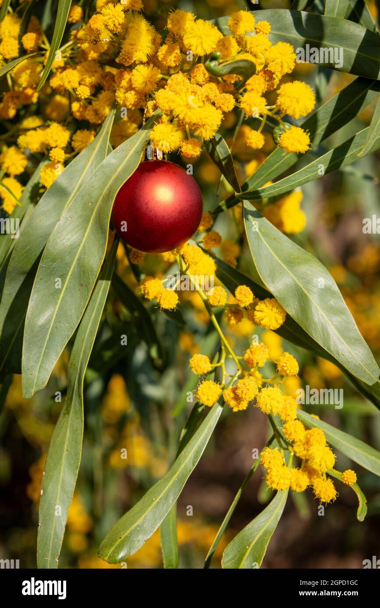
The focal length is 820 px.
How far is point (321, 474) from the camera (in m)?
0.268
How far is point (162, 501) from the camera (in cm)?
26.9
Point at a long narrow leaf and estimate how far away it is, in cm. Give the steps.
Pixel: (69, 431)
Endpoints: (42, 567), (115, 241)
Size in pixels = sqrt((115 - 42)**2 + (567 - 241)**2) = 334 px
True size ~ 11.2 cm
Depth = focal length * true size / size in pixels = 820 * 11.2 / 334 = 27.5 cm
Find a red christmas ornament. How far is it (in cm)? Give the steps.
Pixel: (158, 207)
Endpoints: (131, 245), (183, 169)
Size in pixels = sqrt((183 - 131)**2 + (245 - 169)**2) = 92 px
True size ~ 2.9 cm
Depth = focal length * true size / size in pixels = 820 * 2.9 / 92 = 25.8 cm
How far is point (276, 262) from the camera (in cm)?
27.1
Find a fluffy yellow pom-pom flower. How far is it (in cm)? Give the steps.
Pixel: (201, 37)
Endpoints: (182, 39), (222, 35)
Size in pixels = sqrt((222 - 182)**2 + (39 - 35)**2) = 40 px
True size ~ 1.2 cm
Depth = focal length * true size / size in pixels = 820 * 1.2 / 40 = 24.6 cm
